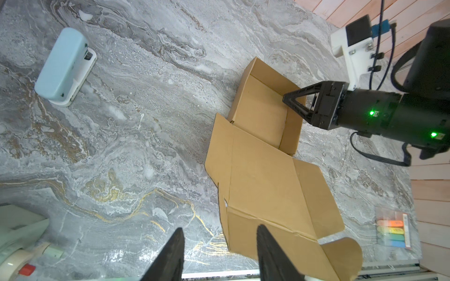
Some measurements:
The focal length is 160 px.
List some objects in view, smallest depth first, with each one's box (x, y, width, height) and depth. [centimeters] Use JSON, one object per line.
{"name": "light blue stapler", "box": [34, 28, 63, 79], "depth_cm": 22.8}
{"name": "open cardboard box", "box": [205, 58, 157, 223], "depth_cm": 25.0}
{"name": "clear case of highlighters", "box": [375, 206, 36, 43], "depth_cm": 44.2}

